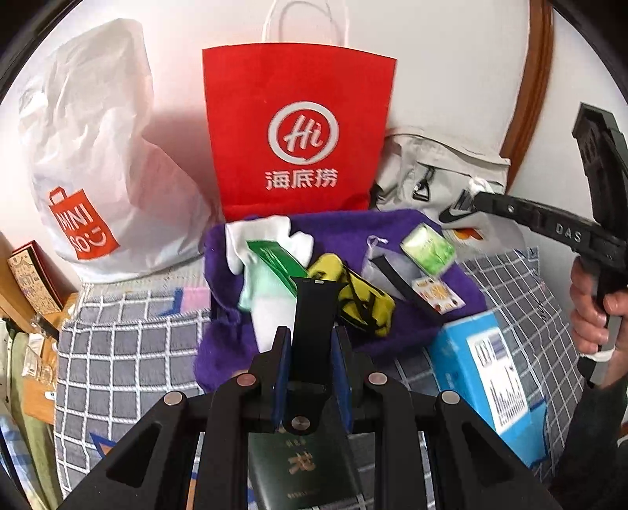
camera distance difference the surface at (386, 213) vs the surface at (277, 410) - 29.9 cm
depth at the surface at (241, 392) - 6.7 cm
the surface at (502, 196) compared to the surface at (271, 227), nearer - the surface at (502, 196)
camera-to-surface at (503, 369) distance - 18.3 cm
distance camera to the surface at (343, 307) - 23.6 cm
